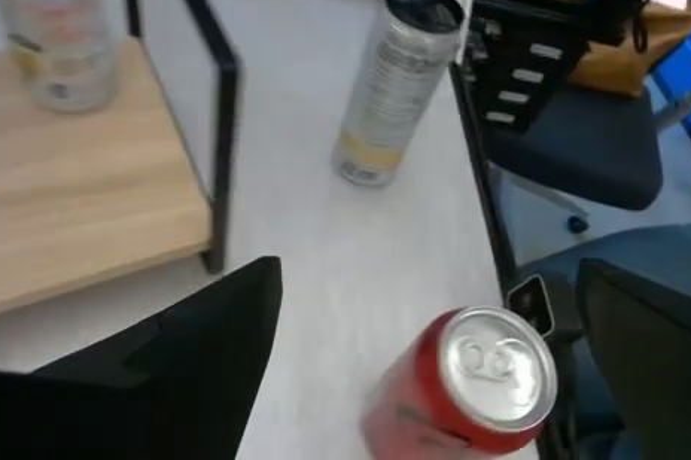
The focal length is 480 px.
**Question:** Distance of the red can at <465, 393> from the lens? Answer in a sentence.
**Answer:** The red can at <465, 393> sits about 208 millimeters away.

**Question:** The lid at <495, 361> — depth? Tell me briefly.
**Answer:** Around 216 millimeters.

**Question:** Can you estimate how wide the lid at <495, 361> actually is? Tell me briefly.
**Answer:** Looks like 57 millimeters.

